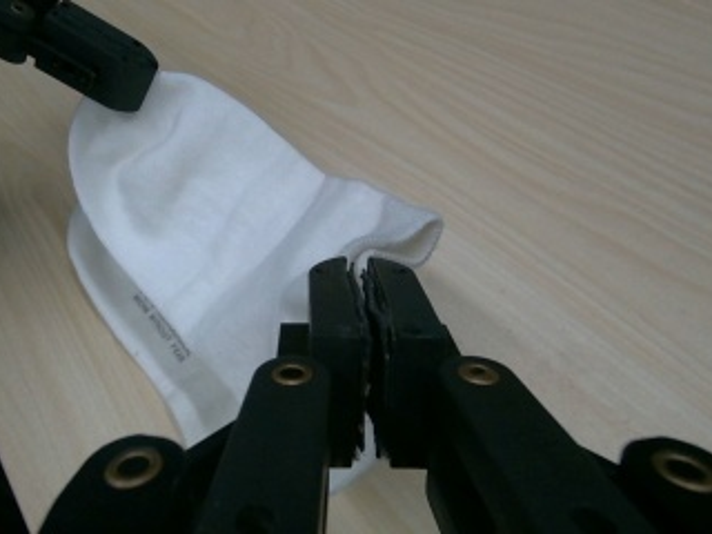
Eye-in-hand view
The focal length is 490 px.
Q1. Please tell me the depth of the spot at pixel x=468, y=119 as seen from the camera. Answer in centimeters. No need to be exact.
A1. 26 centimeters

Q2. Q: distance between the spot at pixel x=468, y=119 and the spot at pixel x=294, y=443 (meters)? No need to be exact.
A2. 0.24 meters

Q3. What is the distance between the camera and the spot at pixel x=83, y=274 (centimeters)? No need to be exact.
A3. 23 centimeters

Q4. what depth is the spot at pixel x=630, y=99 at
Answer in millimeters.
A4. 262 millimeters

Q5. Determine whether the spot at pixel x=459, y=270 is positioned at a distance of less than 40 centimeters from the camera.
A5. yes

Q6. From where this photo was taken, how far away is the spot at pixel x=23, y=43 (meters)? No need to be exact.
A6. 0.16 meters

